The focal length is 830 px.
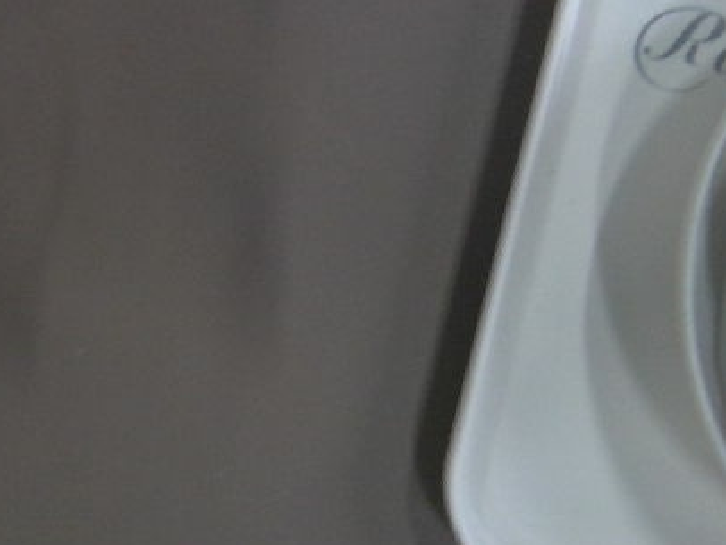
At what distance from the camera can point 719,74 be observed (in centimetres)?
30.2

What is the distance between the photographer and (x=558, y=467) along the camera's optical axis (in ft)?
0.939

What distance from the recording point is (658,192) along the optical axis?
29.9cm

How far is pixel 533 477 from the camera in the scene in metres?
0.284

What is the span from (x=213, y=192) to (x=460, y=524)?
13.1 cm

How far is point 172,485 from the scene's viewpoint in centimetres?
25.0

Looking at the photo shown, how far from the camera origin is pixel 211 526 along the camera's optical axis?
0.252 m

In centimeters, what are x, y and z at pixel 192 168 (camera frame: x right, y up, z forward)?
(-5.4, 3.3, 26.0)

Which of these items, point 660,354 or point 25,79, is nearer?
point 25,79

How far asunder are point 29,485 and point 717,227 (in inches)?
9.51

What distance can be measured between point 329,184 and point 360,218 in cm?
1.5

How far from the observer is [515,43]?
0.936 ft

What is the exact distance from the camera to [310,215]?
0.267 m

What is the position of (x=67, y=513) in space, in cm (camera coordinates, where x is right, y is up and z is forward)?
(-8.9, -7.3, 24.5)

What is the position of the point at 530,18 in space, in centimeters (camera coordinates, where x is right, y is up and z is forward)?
(5.6, 8.6, 28.6)

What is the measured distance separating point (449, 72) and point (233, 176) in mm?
81

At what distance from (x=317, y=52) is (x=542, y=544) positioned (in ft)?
0.584

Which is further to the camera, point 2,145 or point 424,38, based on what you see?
point 424,38

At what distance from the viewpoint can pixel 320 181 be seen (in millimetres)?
268

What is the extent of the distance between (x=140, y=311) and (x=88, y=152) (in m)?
0.052
